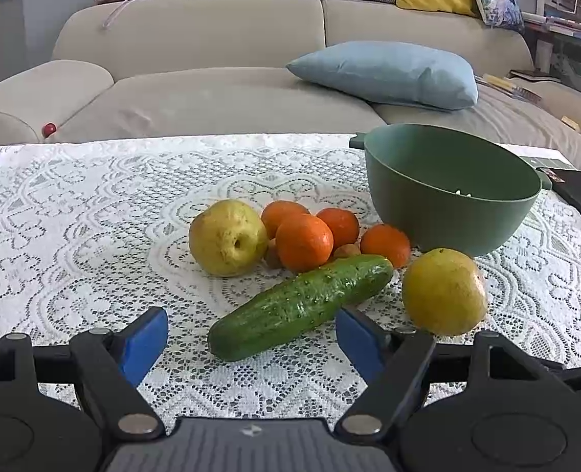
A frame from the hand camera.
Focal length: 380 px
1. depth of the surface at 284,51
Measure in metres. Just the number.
1.214
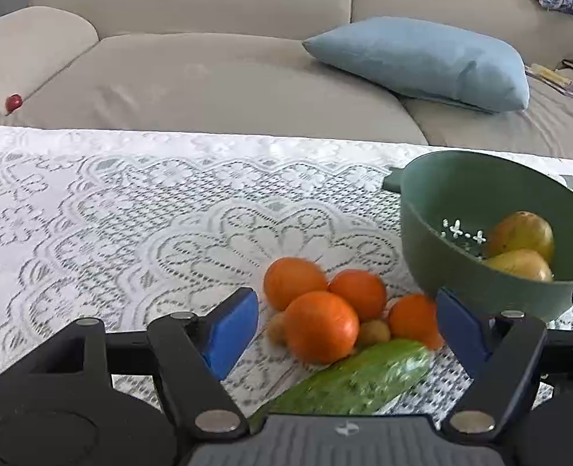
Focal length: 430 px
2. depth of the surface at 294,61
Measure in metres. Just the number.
0.844
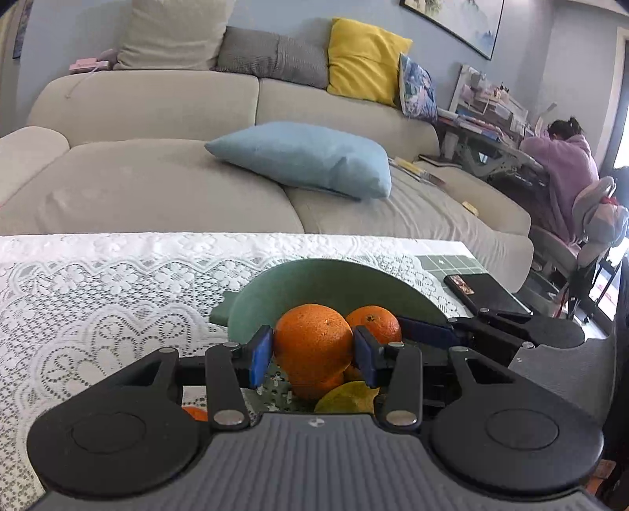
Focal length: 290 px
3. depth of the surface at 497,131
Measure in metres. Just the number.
1.071
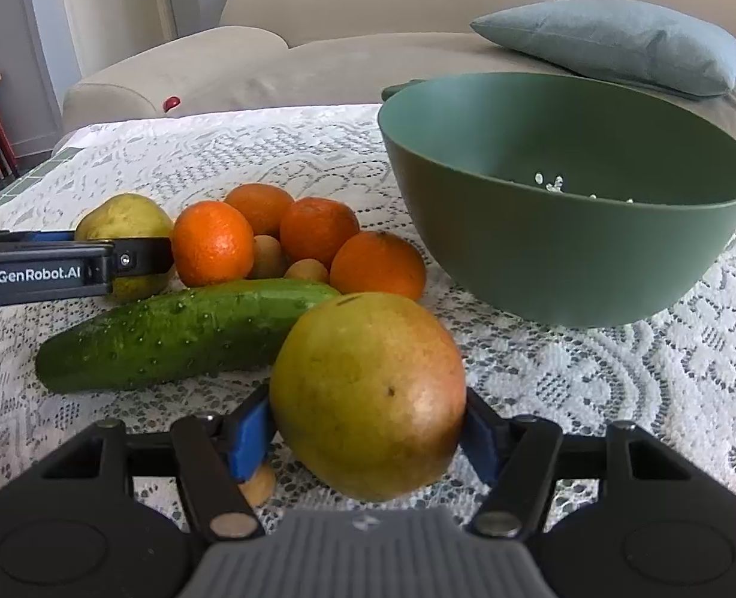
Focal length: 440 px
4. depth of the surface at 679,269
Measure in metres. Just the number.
0.142
